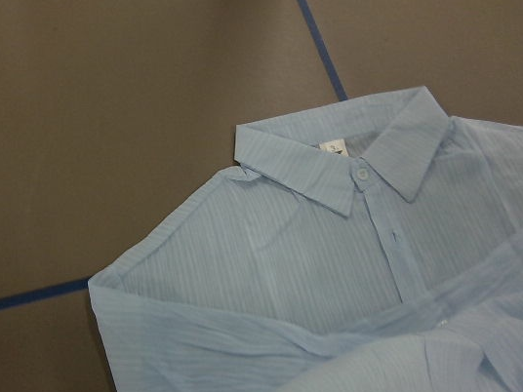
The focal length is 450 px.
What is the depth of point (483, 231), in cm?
42.3
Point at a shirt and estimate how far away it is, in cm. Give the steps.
Pixel: (305, 243)
Edge pixels: (108, 356), (500, 125)
Apparent size = √((500 - 108)² + (356 - 125)²) = 455 px
Real size ≈ 44.8 cm
Depth = focal length × real size / apparent size = 450 × 44.8 / 455 = 44.3 cm
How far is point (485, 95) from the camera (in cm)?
47.9
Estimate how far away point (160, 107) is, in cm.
46.5
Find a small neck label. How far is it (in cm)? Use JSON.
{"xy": [336, 147], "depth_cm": 45.2}
